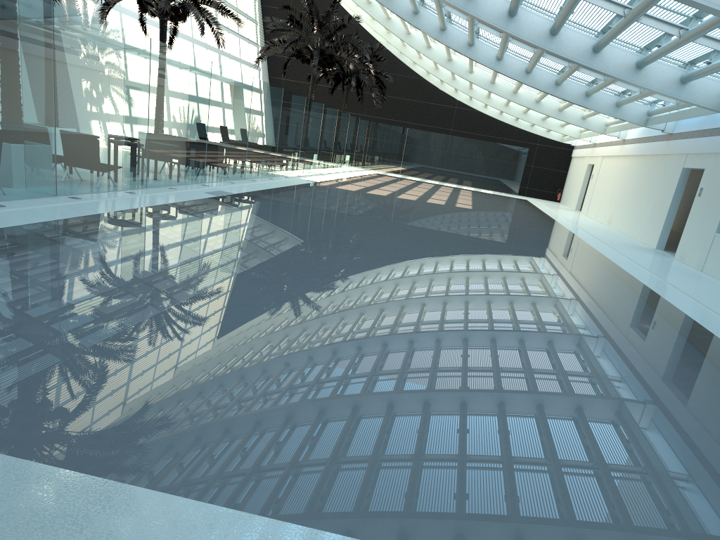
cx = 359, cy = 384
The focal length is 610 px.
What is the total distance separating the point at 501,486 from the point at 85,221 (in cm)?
717

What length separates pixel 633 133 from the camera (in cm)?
2284

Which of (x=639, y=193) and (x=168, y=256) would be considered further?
(x=639, y=193)

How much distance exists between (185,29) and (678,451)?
94.9ft

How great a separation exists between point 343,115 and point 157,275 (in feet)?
81.0

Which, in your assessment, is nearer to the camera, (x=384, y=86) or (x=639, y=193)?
(x=639, y=193)

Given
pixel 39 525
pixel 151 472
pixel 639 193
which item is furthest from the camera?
pixel 639 193

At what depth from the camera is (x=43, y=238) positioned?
692 cm

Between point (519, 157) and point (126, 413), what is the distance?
3605 cm

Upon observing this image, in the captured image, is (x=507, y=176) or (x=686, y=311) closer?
(x=686, y=311)

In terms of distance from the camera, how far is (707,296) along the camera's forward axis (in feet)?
35.1

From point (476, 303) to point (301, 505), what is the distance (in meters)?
5.11

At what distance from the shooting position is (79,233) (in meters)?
7.47

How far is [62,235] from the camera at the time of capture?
7.21 meters

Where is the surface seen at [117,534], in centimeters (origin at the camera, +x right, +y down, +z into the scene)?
(-95, 59, 240)

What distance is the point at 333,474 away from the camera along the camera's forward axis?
3.12 metres

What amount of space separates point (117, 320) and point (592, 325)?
17.3 feet

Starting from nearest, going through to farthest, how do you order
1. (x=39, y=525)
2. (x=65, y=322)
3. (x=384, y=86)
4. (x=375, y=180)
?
(x=39, y=525) → (x=65, y=322) → (x=375, y=180) → (x=384, y=86)

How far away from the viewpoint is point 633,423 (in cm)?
448

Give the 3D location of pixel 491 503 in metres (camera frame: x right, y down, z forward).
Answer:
(0.67, 0.60, 3.11)

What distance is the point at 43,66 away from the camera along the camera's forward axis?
8612 millimetres

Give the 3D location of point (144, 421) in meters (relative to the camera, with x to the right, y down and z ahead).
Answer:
(-1.17, 0.20, 3.32)

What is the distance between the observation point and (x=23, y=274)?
5507mm
